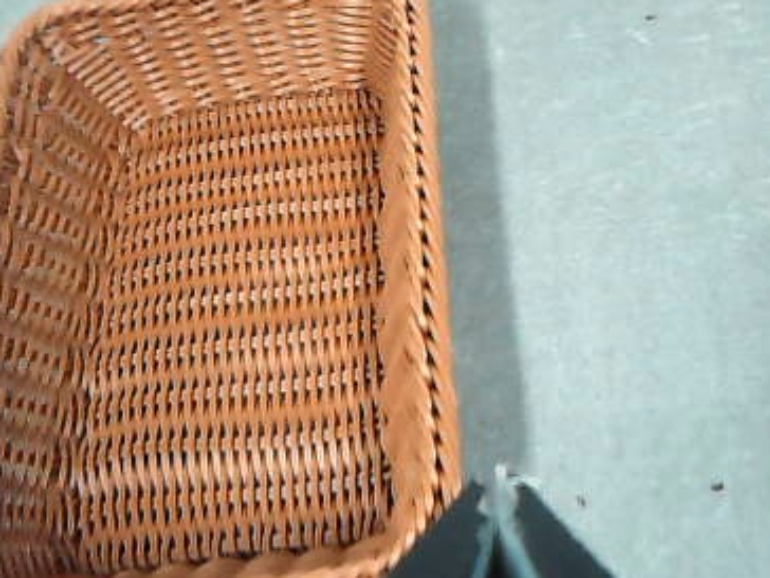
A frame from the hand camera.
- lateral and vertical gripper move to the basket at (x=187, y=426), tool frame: left: 5.1 inches, down: 4.4 inches
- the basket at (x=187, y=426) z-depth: 15.4 inches
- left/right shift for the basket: left: 5.1 inches
